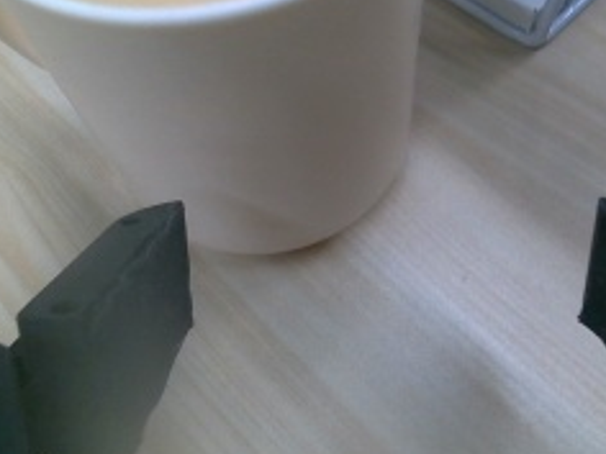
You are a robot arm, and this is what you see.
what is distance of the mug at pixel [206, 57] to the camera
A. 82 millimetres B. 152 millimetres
A

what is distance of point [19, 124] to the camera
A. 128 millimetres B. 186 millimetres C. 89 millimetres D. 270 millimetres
B

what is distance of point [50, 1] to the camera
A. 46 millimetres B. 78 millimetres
B

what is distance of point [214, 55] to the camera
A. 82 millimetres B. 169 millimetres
A

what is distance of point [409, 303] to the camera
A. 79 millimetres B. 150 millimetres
B

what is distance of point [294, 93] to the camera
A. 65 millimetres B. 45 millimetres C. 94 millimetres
C

